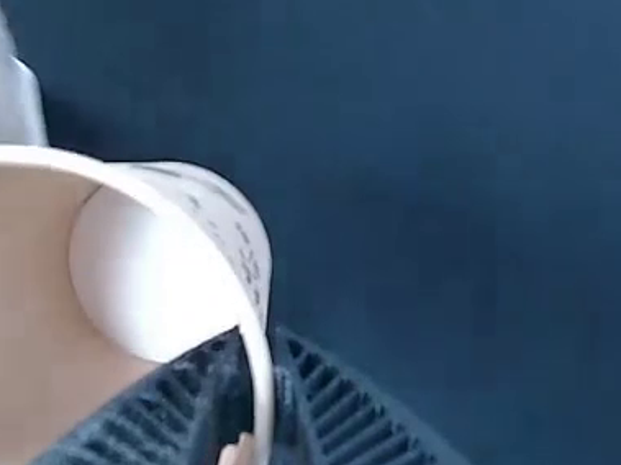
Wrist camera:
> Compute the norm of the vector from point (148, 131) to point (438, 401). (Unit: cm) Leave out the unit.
18.8
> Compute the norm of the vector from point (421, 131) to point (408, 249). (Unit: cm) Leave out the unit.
6.3
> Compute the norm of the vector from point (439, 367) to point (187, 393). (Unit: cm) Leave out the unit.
25.3
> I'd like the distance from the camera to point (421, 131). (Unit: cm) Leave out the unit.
38.2
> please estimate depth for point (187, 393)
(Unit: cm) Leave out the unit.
11.4
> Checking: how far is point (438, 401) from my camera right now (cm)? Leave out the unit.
34.6
